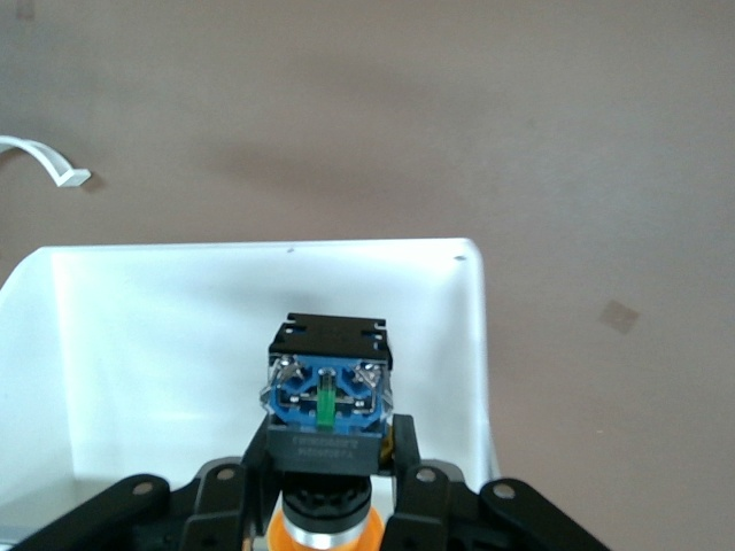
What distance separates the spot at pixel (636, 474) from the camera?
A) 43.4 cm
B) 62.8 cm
A)
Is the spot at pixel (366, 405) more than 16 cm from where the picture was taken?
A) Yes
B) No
B)
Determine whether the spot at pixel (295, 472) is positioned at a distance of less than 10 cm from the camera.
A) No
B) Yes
A)
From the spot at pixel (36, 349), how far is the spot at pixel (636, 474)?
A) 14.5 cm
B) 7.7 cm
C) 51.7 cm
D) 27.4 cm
C)
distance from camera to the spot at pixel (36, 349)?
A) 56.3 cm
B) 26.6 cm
B)
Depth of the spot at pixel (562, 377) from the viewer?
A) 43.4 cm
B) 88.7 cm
A)
